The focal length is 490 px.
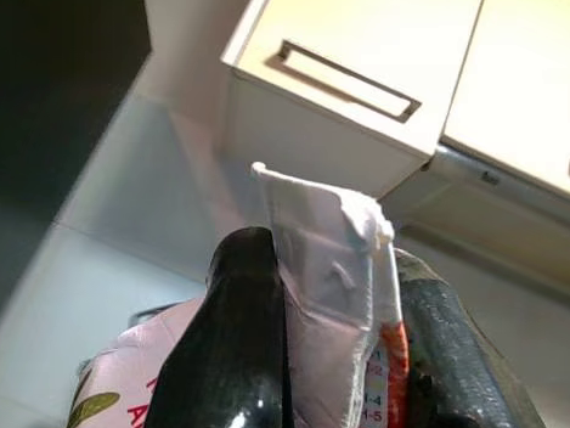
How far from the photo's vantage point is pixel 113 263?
2.796 ft

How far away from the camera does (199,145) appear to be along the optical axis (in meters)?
0.926

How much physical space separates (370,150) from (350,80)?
11.2 centimetres

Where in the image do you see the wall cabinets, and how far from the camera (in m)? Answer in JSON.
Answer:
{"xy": [381, 74], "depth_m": 0.650}

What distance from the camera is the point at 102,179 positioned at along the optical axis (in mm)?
883

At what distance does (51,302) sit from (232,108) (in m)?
0.442

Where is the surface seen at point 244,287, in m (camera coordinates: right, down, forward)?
(-0.005, 0.010, 0.067)

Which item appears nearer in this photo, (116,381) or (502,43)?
(116,381)

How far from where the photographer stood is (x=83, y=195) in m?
0.870

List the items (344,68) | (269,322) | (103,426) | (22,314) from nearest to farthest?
(269,322) → (103,426) → (344,68) → (22,314)

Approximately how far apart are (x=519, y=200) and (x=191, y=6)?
2.380ft

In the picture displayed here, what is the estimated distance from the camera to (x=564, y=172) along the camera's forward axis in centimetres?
66.1

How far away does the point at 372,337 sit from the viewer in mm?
60

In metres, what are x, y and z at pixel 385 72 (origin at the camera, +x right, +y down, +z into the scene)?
(0.134, -0.188, 0.654)

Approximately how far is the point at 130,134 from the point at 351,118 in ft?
1.504

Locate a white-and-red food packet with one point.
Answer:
[338,331]

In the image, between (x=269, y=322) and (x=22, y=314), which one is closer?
(x=269, y=322)

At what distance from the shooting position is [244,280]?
0.068 m

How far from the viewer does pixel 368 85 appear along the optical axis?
647 millimetres
